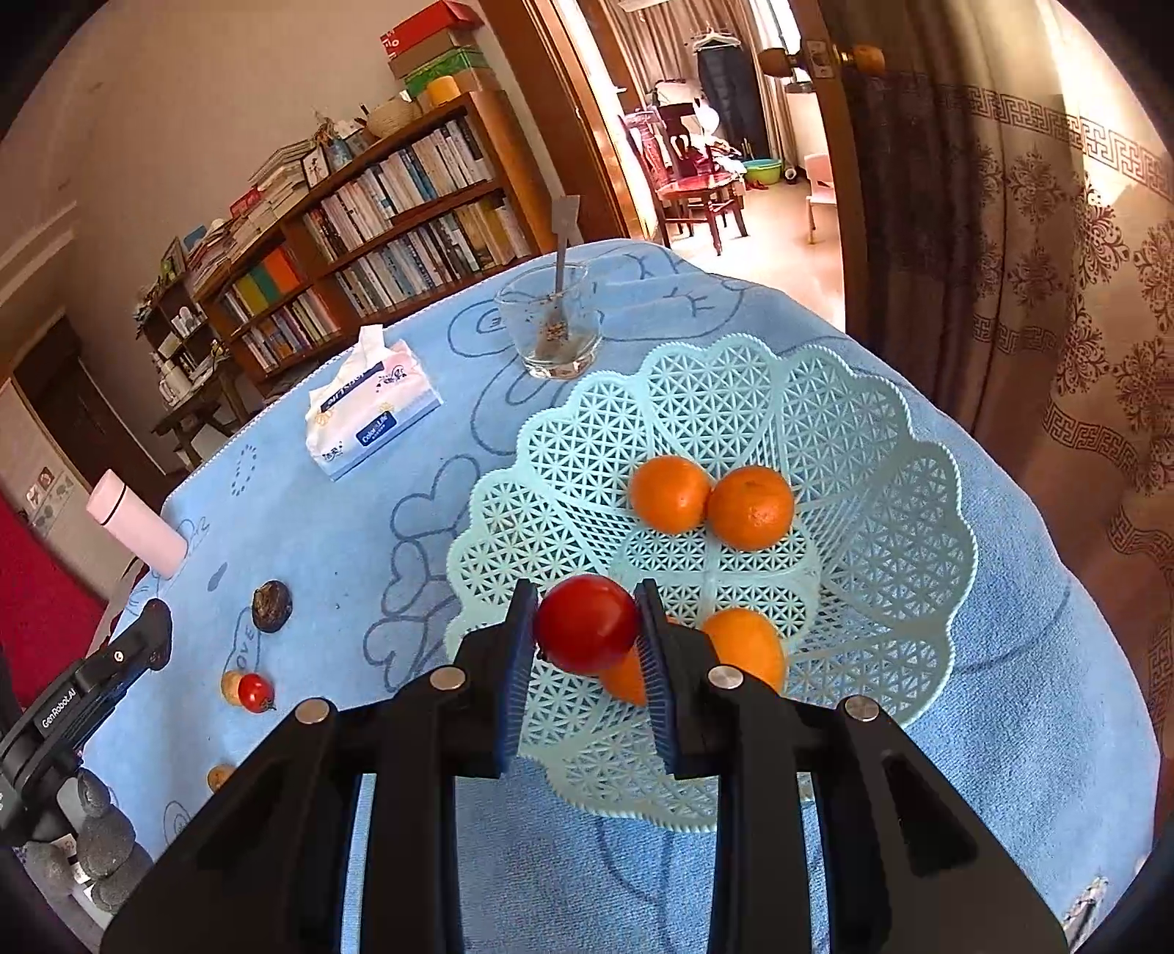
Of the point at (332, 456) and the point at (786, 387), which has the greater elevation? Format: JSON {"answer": "point at (786, 387)"}
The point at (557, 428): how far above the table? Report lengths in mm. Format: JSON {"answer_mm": 44}
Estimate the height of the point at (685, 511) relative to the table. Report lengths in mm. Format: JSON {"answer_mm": 26}
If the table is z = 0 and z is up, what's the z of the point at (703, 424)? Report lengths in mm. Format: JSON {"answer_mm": 24}
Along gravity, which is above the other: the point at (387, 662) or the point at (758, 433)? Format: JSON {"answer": "point at (758, 433)"}
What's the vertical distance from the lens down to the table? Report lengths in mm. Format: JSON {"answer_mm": 194}
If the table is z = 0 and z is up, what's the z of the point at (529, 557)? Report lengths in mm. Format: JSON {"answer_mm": 20}
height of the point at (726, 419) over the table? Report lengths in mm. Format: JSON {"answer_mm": 25}
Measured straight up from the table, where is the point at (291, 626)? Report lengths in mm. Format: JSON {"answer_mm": 0}
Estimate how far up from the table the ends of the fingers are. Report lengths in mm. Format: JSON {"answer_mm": 78}
